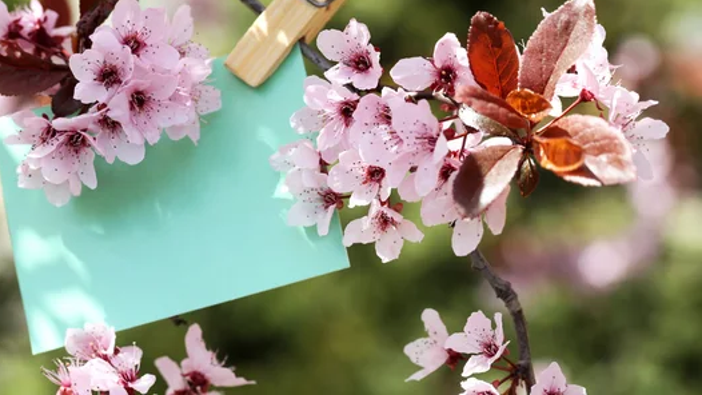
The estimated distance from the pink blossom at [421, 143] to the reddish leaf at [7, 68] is 13.4 centimeters.
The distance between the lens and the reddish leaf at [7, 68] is 39.7 centimeters.
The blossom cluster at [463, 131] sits 36.7 centimeters from the camera.
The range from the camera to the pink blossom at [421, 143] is 35.5 centimeters.
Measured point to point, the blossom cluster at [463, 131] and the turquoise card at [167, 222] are 9.9 centimeters apart.
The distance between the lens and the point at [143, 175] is 40.5 centimeters.
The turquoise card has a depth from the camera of 40.1 centimeters.
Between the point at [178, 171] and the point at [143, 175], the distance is 1.1 centimeters.
